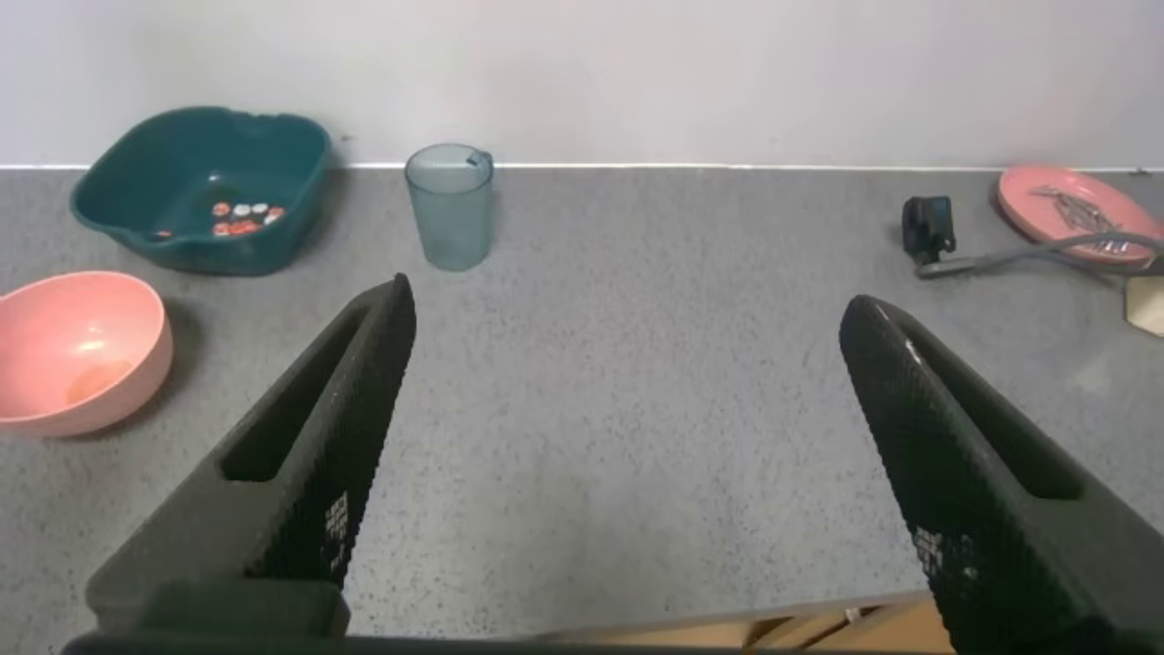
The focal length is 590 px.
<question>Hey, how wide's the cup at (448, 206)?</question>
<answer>~7.7 centimeters</answer>
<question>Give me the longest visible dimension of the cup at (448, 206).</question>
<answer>~12.8 centimeters</answer>
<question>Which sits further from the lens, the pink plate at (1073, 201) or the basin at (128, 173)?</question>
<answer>The pink plate</answer>
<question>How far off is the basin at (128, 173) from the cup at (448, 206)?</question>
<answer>~34.2 centimeters</answer>
